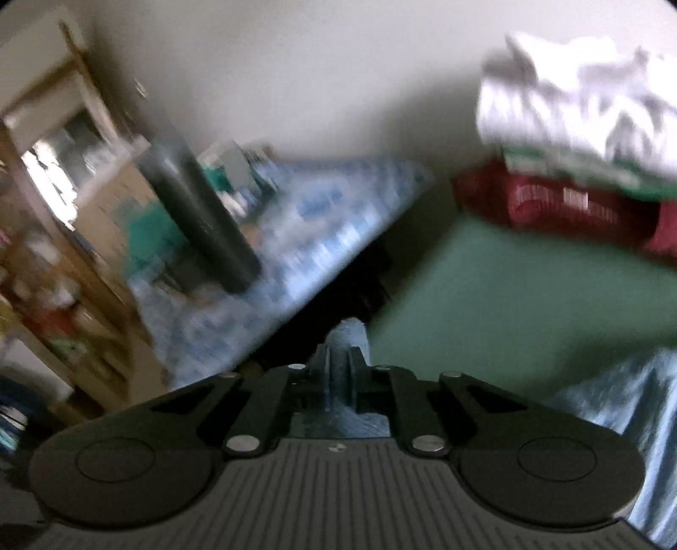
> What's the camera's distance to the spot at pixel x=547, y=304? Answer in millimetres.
Approximately 180 millimetres.
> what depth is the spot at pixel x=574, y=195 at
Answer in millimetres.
Approximately 181 millimetres.
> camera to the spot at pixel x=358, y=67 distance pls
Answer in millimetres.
Approximately 424 millimetres.
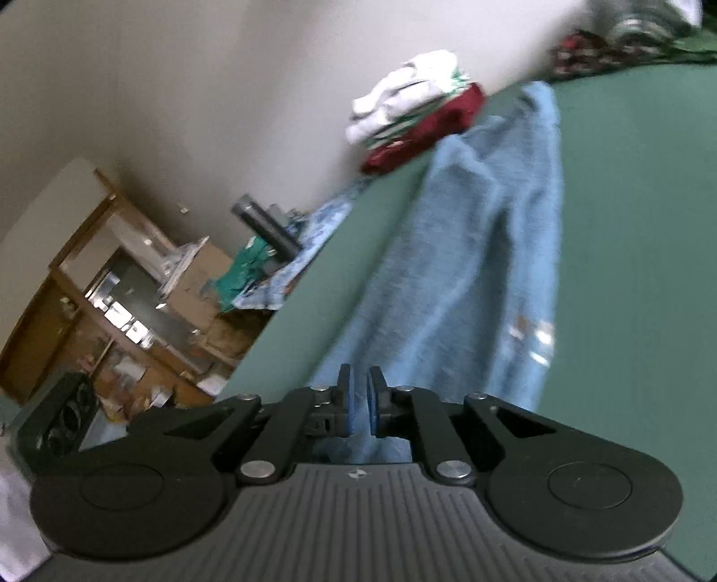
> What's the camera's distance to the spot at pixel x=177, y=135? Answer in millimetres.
Approximately 1088 millimetres.
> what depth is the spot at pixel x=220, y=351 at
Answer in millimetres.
Approximately 1266 millimetres.
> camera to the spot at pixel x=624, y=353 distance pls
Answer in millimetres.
Approximately 123 millimetres.
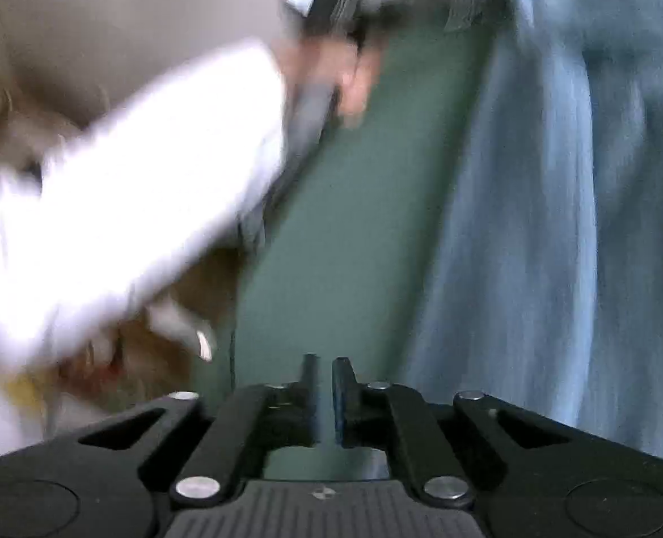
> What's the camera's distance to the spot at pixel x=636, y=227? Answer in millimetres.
Approximately 138 millimetres.
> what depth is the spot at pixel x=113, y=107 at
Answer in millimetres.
Approximately 1324 millimetres.
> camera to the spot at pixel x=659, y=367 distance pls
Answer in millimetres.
Approximately 110 millimetres.
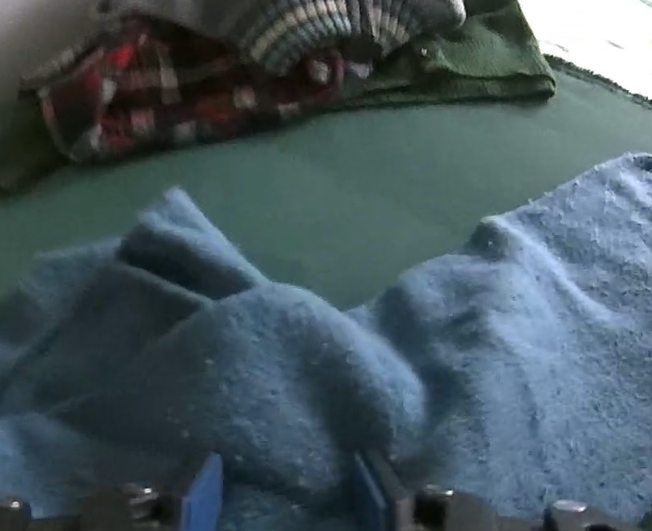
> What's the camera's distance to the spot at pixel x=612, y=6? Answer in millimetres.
Approximately 867 millimetres.
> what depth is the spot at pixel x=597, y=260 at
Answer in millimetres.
Approximately 256 millimetres.
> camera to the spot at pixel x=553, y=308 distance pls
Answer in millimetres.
Approximately 220 millimetres.
